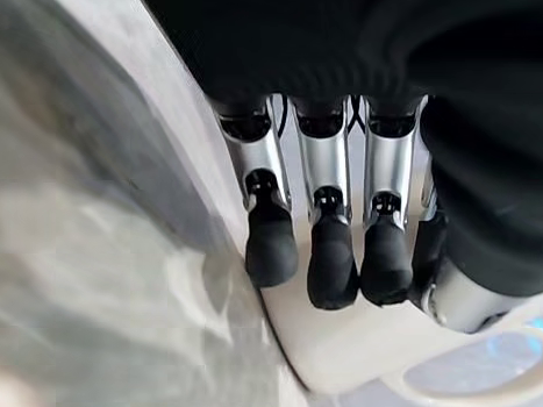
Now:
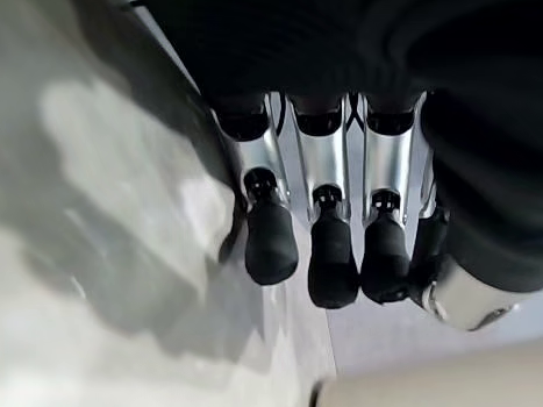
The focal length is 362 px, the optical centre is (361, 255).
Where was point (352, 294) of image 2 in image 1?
on the gripper
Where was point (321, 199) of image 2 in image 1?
on the gripper
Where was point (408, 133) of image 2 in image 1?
on the gripper
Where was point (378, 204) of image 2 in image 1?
on the gripper
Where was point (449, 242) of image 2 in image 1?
on the gripper
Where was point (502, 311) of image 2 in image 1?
on the gripper
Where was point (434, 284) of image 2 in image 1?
on the gripper
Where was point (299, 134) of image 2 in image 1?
on the gripper
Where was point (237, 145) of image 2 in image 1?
on the gripper
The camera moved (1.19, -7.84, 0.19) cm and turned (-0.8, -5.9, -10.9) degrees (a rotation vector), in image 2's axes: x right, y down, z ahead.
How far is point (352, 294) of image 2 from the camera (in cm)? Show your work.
Same point in image 1: it moves with the camera, so can't triangulate
Depth by eye ≈ 12.8 cm
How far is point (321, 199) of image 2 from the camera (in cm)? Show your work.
Same point in image 1: it moves with the camera, so can't triangulate
Depth by eye ≈ 14.7 cm
